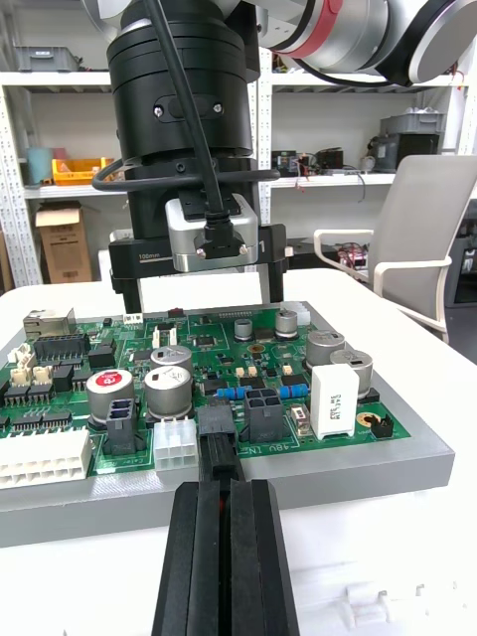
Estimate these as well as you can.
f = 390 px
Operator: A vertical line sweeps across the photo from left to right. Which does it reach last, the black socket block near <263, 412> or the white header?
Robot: the black socket block
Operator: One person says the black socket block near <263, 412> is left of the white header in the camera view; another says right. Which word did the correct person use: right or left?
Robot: right
